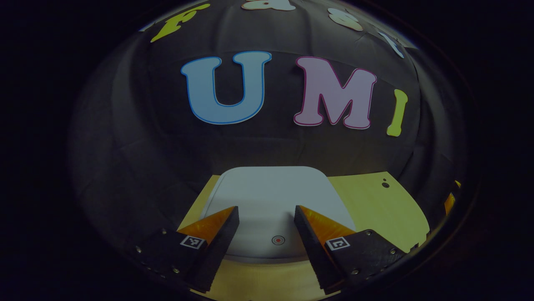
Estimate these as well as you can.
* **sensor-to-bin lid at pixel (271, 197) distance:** 7.9 in
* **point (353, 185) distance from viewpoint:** 23.4 in
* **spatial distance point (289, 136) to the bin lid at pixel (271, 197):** 14.7 in
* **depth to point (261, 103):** 17.3 in
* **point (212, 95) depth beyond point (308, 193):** 7.9 in
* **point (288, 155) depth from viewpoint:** 23.2 in
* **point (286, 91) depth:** 16.3 in
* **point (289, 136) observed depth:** 20.8 in
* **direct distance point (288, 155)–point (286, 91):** 12.2 in
